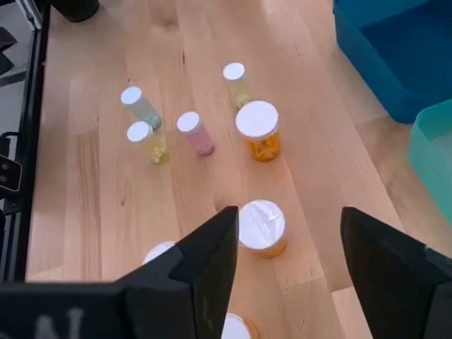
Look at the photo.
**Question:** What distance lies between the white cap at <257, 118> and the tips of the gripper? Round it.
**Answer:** 23 centimeters

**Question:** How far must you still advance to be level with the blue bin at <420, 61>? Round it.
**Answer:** 33 centimeters

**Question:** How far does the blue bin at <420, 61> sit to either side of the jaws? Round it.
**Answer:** right 19 centimeters

